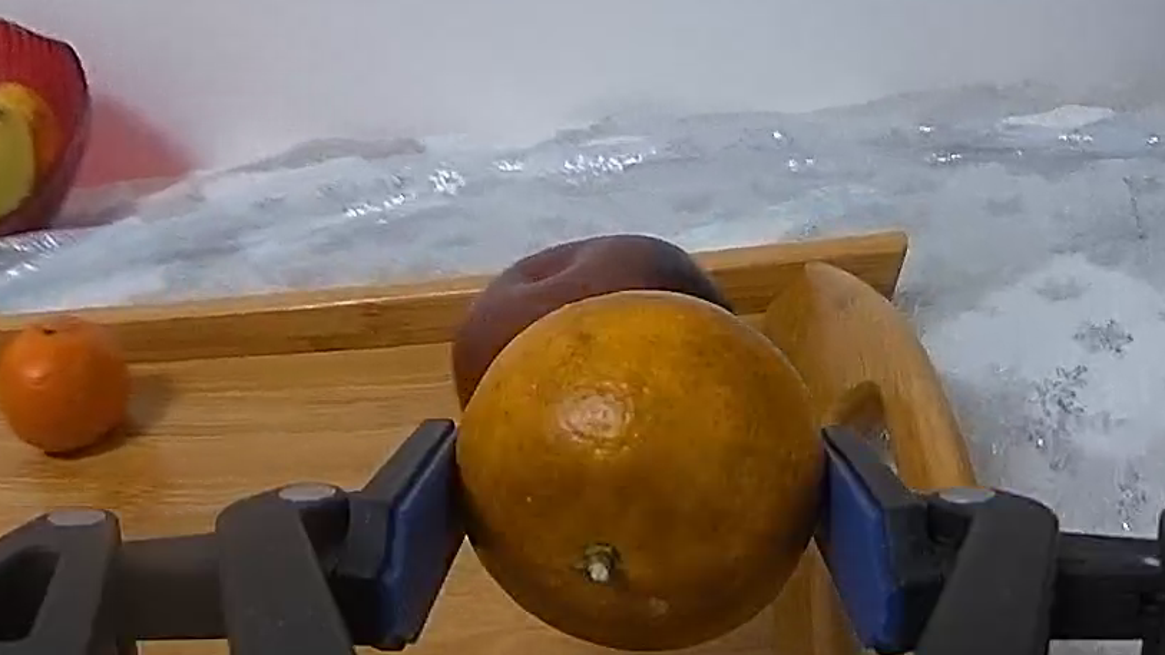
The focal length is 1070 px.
Verify: width of the large orange at (639, 445) > 3 inches? (Y/N) -> N.
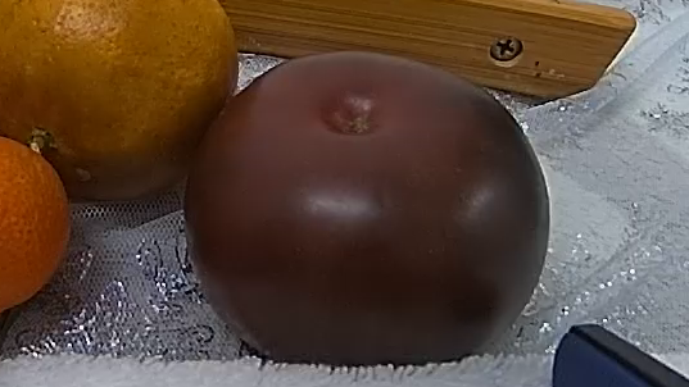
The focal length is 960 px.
Verify: width of the dark purple round fruit at (365, 204) > 5 inches? (Y/N) -> N.
